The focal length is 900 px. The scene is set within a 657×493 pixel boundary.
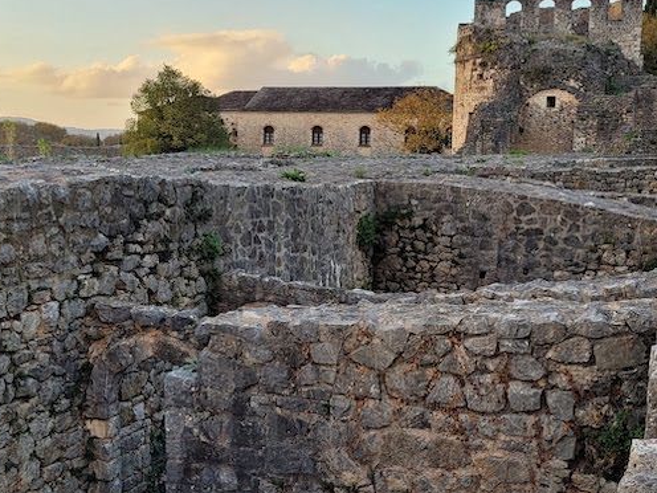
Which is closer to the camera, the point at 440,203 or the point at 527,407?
the point at 527,407

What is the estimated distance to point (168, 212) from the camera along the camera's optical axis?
723 centimetres

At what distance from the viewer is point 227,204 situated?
8.01m

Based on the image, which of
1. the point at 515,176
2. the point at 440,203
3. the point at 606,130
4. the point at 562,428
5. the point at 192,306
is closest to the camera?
the point at 562,428

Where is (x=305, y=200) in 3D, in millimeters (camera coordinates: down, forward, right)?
(-476, 9593, -248)

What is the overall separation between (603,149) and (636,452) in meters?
25.7

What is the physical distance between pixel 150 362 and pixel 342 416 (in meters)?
2.35

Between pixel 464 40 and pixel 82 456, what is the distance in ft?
96.8

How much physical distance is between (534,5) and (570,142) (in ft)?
47.5

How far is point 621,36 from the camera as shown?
140 feet

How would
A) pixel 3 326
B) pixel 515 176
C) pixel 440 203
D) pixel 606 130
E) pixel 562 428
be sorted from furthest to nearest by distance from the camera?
pixel 606 130 > pixel 515 176 > pixel 440 203 > pixel 3 326 > pixel 562 428

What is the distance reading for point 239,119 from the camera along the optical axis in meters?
61.2

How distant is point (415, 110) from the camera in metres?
52.7

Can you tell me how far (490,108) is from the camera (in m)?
31.9

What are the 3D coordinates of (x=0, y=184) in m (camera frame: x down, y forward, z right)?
(-0.40, 5.85, -2.13)

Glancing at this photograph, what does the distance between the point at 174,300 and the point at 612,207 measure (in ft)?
17.4

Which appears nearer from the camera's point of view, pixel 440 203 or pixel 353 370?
pixel 353 370

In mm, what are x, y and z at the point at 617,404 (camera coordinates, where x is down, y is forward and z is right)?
(729, 4161, 1328)

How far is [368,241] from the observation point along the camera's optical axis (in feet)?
38.4

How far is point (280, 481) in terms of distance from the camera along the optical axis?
15.5ft

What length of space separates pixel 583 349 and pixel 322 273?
6095 millimetres

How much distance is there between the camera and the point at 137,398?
6563 mm

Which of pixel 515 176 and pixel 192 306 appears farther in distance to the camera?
pixel 515 176
